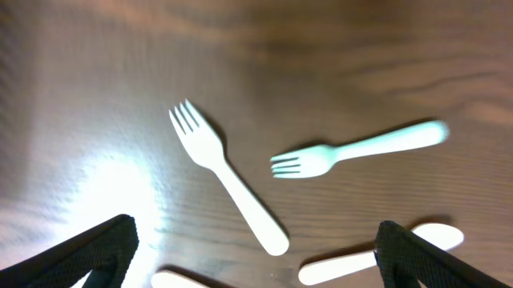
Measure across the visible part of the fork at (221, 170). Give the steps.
True span ≈ 16.3 cm
Edge pixels: (176, 106), (280, 254)
Span in pixels = √((280 − 176)² + (254 − 106)²) = 181 px
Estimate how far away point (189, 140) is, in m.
0.211
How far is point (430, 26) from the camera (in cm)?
22.0
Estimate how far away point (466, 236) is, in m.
0.268
